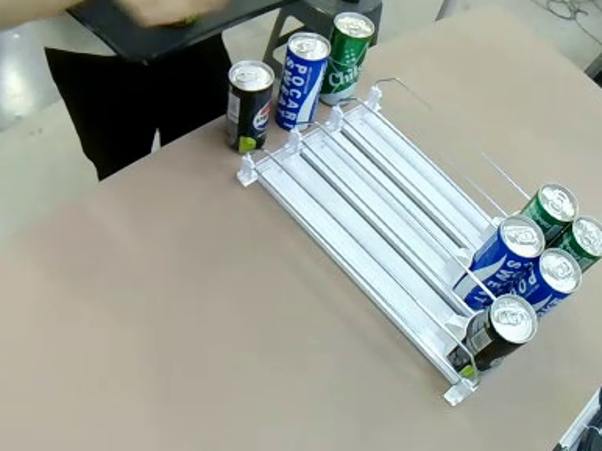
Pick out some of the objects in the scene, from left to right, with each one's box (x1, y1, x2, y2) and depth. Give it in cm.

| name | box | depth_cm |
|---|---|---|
| black soda can | [226, 61, 274, 154] | 62.8 |
| white wire can rack | [237, 80, 529, 406] | 69.9 |
| blue soda can | [276, 33, 331, 131] | 61.9 |
| green soda can | [320, 12, 376, 105] | 65.4 |
| black soda can | [448, 293, 538, 378] | 53.4 |
| blue soda can | [454, 215, 544, 311] | 55.4 |
| blue soda can | [516, 248, 582, 318] | 55.0 |
| green soda can | [519, 184, 577, 245] | 58.8 |

